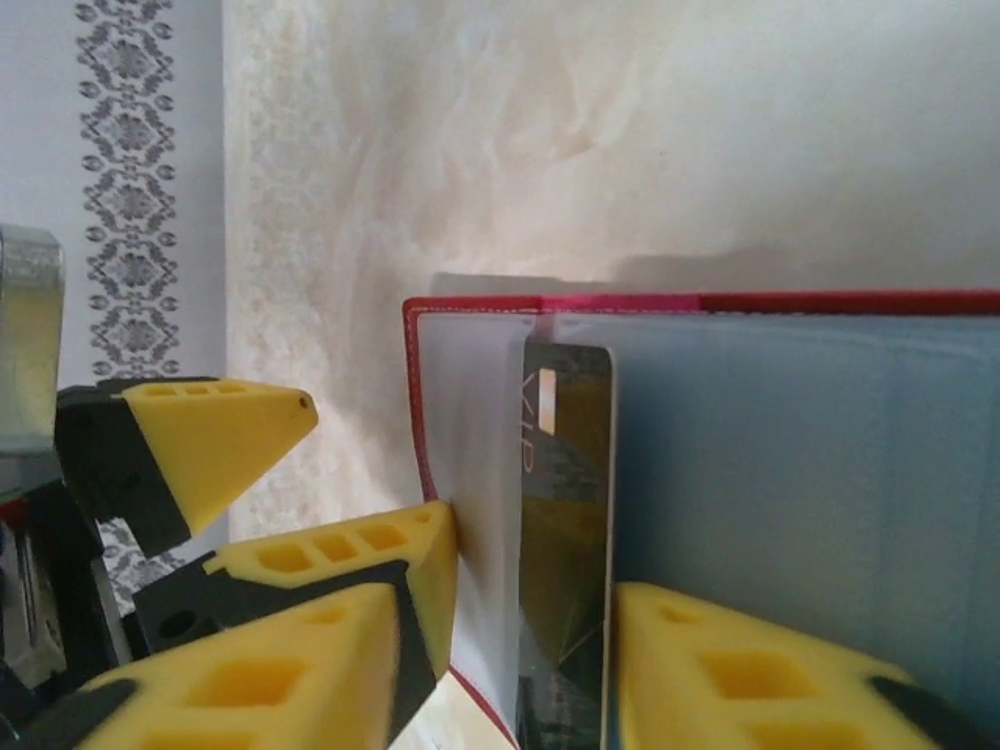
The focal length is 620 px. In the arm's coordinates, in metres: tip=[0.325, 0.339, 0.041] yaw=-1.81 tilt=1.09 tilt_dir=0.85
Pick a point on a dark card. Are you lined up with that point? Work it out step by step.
Dark card: pixel (566, 514)
Going straight down, the gripper lands at: (593, 591)
Offset right in the picture: about -0.007 m
Offset up in the picture: about 0.011 m
Picture right, in the arm's axes = (cos(yaw), sin(yaw)) = (cos(-1.81), sin(-1.81)) = (-0.237, -0.972)
Picture up, in the arm's axes = (-sin(yaw), cos(yaw)) = (0.972, -0.237)
Move = offset right * picture right + offset up * picture up = -0.007 * (-0.237, -0.972) + 0.011 * (0.972, -0.237) = (0.012, 0.004) m
Target = tip + move = (0.325, 0.339) + (0.012, 0.004) = (0.337, 0.343) m
Length of the move = sqrt(0.012^2 + 0.004^2) = 0.013 m
Lined up (within 0.02 m)? 0.013 < 0.02, so yes
